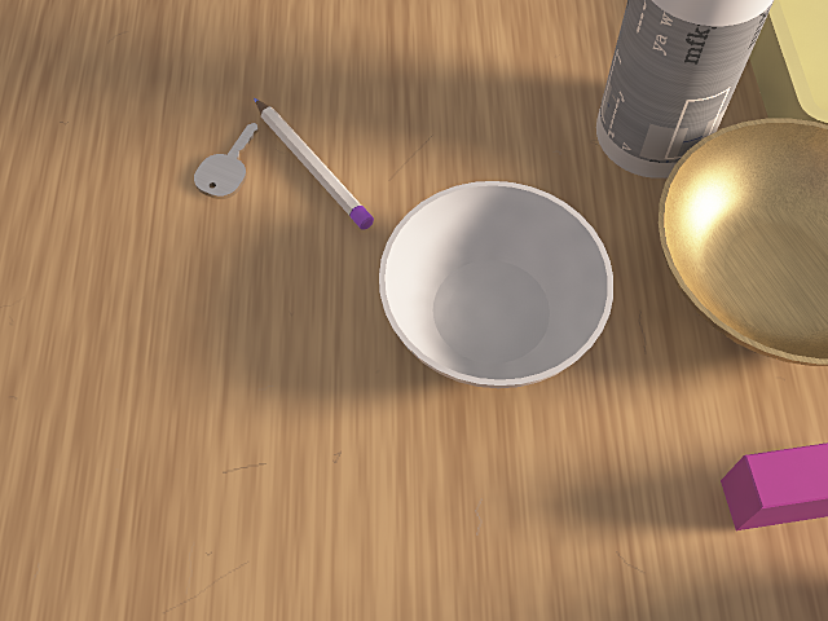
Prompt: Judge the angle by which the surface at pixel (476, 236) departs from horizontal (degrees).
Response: 46

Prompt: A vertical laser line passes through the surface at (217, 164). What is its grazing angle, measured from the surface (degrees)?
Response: 90

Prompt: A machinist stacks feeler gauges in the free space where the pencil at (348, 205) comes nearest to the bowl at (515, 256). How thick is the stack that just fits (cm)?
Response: 3.7

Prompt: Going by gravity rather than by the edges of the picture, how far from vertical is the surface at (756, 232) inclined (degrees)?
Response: 90

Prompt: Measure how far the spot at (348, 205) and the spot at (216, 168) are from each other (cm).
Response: 8.4

